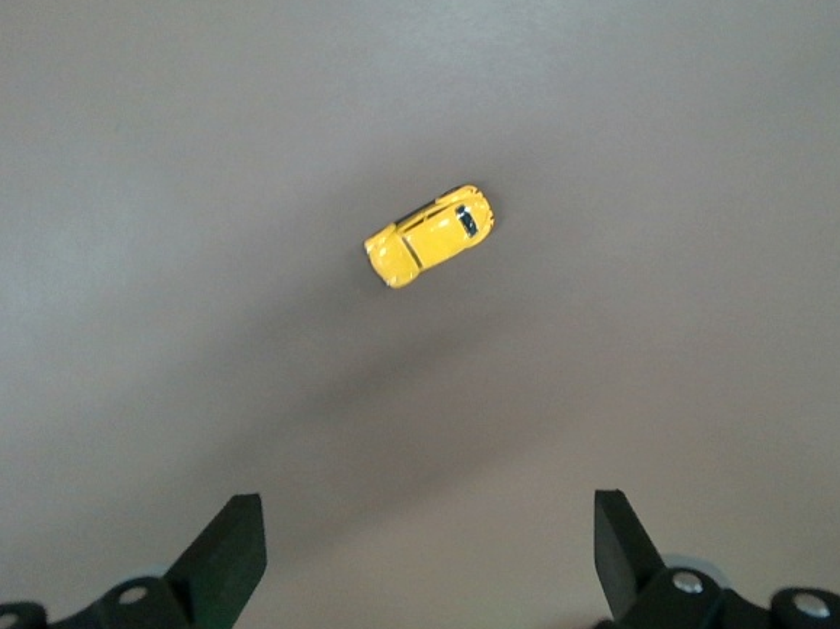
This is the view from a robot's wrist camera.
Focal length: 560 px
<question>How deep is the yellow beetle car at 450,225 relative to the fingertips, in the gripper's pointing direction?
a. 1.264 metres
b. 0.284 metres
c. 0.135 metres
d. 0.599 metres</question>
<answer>b</answer>
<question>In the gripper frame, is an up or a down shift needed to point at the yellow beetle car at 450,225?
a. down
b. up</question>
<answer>b</answer>
